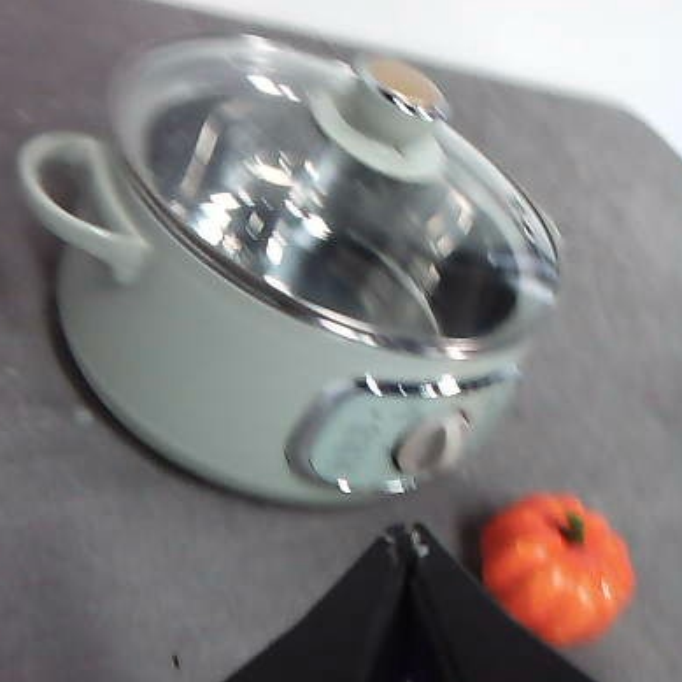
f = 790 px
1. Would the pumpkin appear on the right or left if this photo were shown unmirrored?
right
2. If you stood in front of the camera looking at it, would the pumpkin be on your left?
yes
